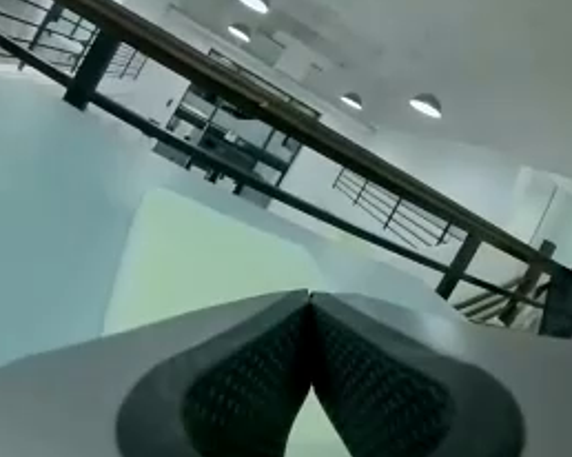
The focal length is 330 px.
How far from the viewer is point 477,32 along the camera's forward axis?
298.3 cm

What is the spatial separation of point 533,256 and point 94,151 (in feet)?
5.282

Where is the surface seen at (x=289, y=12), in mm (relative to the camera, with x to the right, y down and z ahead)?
(6, -3408, 4591)

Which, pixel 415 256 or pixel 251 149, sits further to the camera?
pixel 251 149

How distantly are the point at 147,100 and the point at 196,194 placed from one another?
252.19 inches

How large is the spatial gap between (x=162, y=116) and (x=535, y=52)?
643.6 centimetres

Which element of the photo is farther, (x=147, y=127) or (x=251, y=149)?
(x=251, y=149)

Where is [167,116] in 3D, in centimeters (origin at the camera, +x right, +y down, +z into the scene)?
(-246.9, -217.5, 644.3)

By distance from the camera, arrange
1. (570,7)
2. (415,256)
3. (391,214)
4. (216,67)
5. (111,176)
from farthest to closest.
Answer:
1. (391,214)
2. (570,7)
3. (415,256)
4. (216,67)
5. (111,176)

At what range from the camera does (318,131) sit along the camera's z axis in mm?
876

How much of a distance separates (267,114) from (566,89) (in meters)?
4.116

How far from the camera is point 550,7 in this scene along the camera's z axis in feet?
6.967

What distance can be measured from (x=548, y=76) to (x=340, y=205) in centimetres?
453.5

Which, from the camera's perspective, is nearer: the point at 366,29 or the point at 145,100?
the point at 366,29

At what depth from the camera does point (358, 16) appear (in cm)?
389.5

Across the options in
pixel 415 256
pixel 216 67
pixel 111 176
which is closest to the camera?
pixel 111 176

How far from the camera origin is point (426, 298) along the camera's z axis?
2.788ft

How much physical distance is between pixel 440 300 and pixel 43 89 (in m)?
1.121

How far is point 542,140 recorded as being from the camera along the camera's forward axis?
3871mm

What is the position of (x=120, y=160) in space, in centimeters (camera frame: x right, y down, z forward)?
(-31.0, -11.2, 59.5)

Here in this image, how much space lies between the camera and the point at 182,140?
86.2 cm

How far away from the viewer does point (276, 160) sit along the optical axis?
7401mm

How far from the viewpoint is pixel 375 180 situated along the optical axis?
3.275 feet
